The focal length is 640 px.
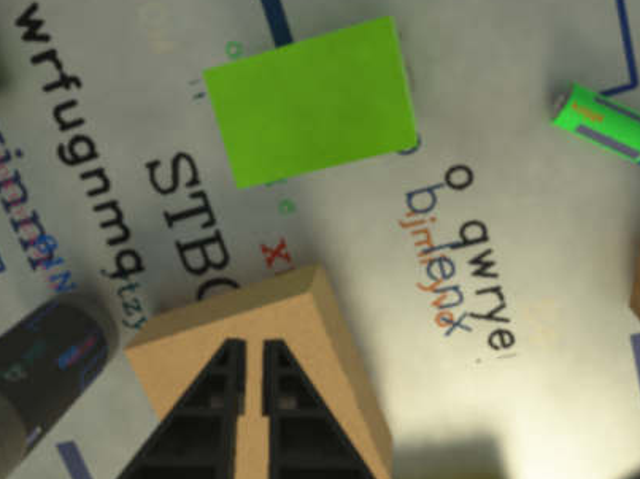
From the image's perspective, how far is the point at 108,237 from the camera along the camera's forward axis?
34.1 cm

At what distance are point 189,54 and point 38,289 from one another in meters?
0.162

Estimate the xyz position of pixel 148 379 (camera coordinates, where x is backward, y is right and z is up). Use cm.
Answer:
(-31.9, -8.7, -7.1)

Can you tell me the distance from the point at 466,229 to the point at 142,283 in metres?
0.173

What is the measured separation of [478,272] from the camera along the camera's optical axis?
0.320 metres

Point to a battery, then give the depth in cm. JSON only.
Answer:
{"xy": [632, 135], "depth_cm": 27.5}

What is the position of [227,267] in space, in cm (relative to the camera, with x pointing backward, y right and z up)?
(-33.7, -4.9, -1.5)

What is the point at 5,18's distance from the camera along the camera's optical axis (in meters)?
0.311

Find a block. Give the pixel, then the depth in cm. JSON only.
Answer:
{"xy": [313, 103], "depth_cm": 24.2}

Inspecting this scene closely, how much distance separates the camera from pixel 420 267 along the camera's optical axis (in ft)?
1.061

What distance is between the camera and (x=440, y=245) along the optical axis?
1.045ft

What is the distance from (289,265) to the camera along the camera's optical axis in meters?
0.332

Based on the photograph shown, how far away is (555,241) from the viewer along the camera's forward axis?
0.311 metres

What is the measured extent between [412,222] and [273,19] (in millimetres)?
116

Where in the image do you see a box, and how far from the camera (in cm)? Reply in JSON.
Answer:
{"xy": [254, 318], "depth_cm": 30.0}

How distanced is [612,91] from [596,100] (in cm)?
1.9

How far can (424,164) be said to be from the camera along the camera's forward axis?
30.7cm
